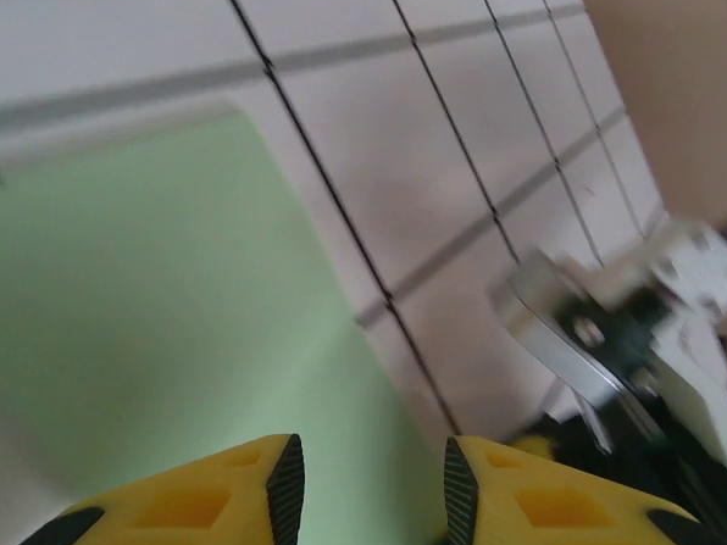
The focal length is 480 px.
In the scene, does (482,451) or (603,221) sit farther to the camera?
(603,221)

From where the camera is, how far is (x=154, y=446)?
0.126m

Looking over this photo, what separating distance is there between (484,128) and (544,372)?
0.460 ft

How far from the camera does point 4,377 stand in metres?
0.109

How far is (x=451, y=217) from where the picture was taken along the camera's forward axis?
0.235 metres

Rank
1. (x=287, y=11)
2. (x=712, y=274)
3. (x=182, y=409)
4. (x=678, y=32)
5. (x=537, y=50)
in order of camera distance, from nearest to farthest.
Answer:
(x=712, y=274)
(x=182, y=409)
(x=287, y=11)
(x=537, y=50)
(x=678, y=32)

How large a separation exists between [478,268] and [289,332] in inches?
4.57

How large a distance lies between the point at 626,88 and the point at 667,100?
1.68 inches

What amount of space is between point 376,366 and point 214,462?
4.30 inches

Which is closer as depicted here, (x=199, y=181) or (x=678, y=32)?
(x=199, y=181)

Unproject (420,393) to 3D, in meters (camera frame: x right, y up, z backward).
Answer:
(0.023, -0.049, -0.194)

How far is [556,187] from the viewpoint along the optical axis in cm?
32.0

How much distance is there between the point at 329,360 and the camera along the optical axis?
0.169 meters

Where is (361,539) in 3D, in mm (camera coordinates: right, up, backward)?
(-1, -90, -161)

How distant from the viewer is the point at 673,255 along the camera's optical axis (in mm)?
112

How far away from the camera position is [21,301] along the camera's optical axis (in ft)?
0.374

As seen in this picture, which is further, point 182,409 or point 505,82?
point 505,82

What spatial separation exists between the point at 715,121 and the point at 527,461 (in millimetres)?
560

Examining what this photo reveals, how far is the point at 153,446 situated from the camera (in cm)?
12.6

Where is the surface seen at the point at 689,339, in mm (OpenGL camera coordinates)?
(300, -62, -436)

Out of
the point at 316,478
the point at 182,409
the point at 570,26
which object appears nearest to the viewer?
the point at 182,409

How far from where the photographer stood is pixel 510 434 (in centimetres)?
22.7
